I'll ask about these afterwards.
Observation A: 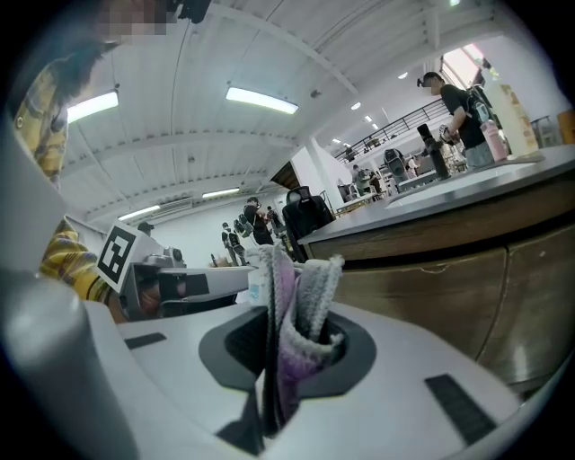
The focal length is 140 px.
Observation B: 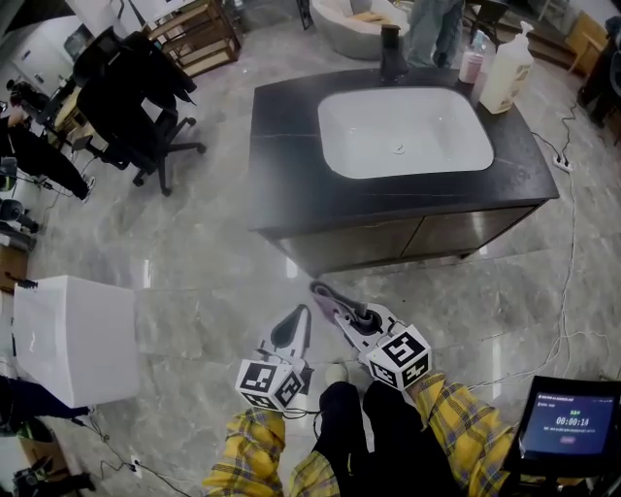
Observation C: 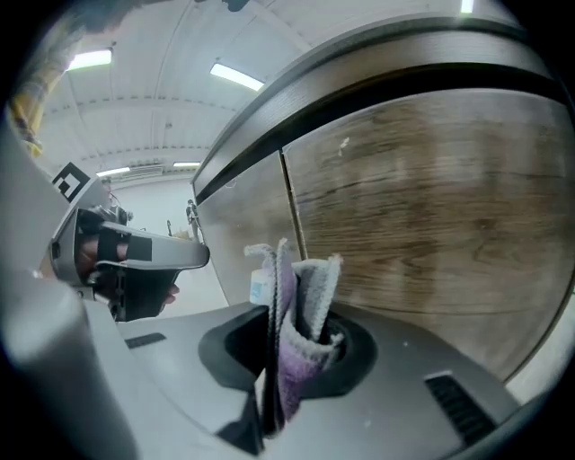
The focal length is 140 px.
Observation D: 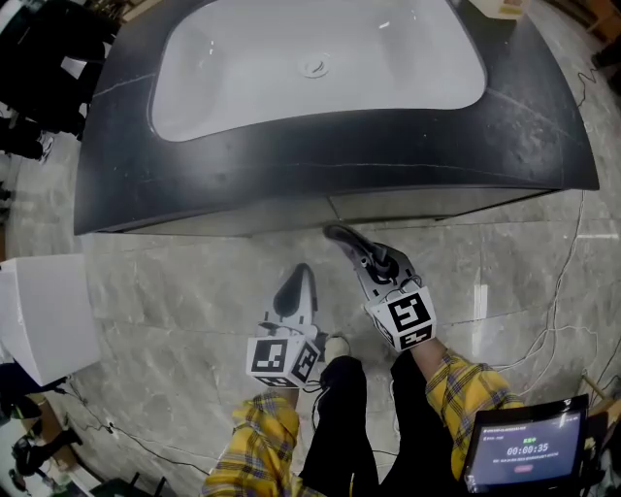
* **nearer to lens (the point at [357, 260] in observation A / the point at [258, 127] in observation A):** The point at [357, 260] in observation A.
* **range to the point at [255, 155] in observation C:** 0.18 metres.
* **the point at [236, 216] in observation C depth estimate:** 0.24 metres.
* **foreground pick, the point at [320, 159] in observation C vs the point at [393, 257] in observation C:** The point at [393, 257] in observation C.
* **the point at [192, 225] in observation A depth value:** 3.70 metres.
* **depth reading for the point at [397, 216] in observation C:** 0.10 metres.
